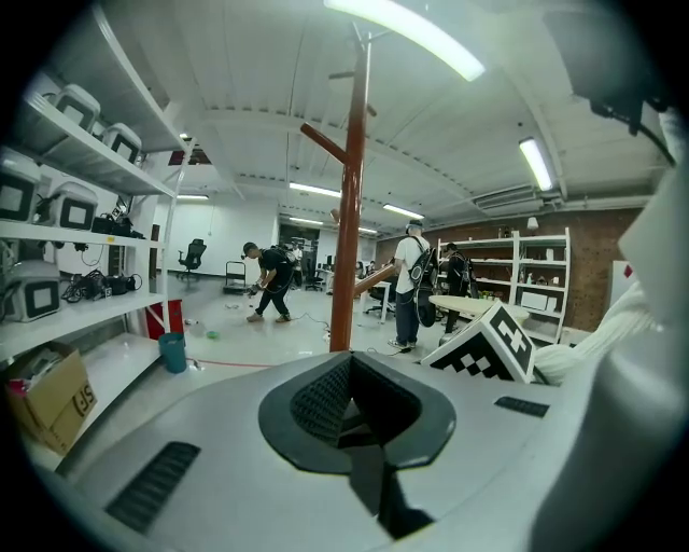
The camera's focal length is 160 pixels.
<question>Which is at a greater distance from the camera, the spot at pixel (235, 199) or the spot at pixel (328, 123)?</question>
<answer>The spot at pixel (235, 199)</answer>
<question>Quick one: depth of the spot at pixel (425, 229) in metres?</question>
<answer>4.59 m</answer>
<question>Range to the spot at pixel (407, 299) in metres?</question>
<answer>1.83 m</answer>
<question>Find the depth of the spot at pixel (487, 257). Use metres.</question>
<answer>2.89 m</answer>
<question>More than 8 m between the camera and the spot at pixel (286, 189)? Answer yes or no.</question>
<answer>No</answer>
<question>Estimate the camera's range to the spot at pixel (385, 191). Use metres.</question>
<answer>3.41 m</answer>
